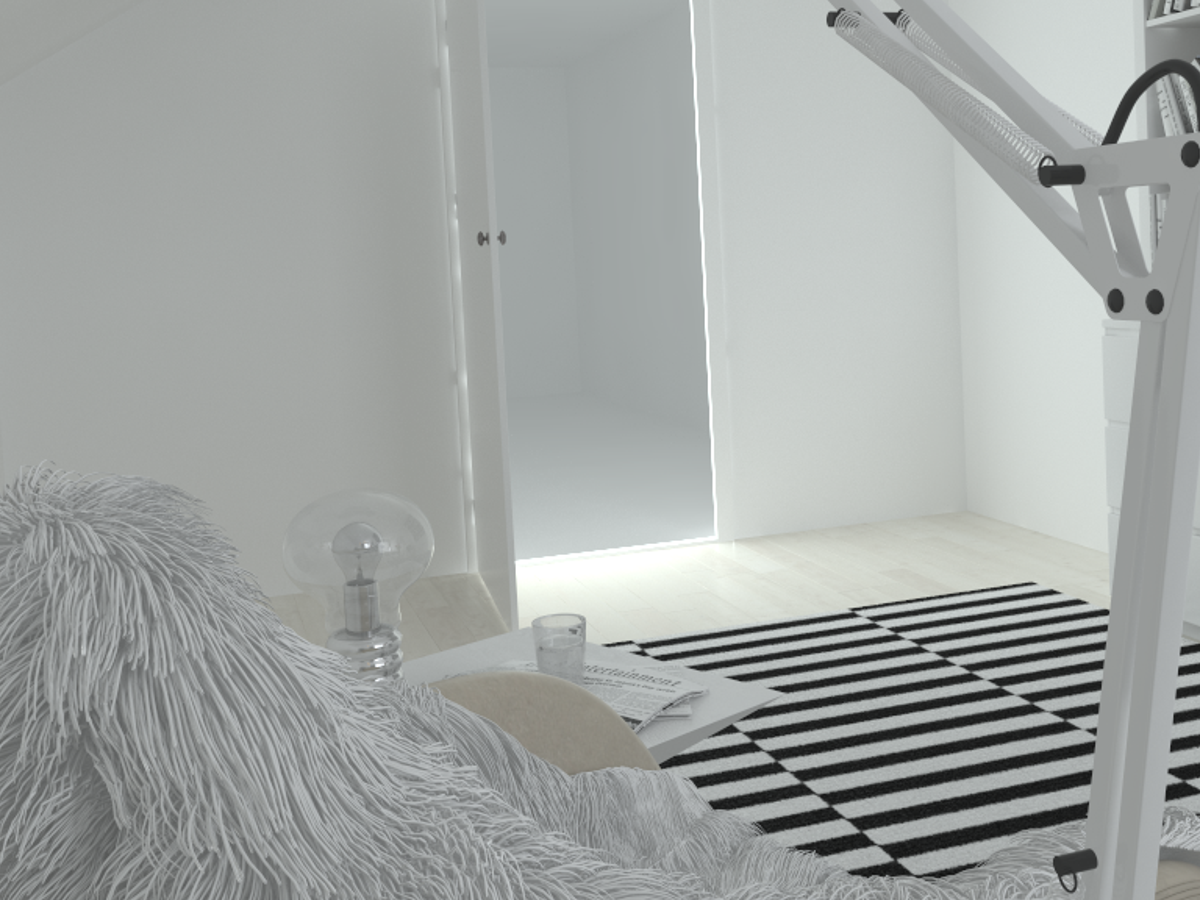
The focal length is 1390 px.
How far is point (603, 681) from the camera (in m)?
1.722
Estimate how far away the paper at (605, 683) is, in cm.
172.9
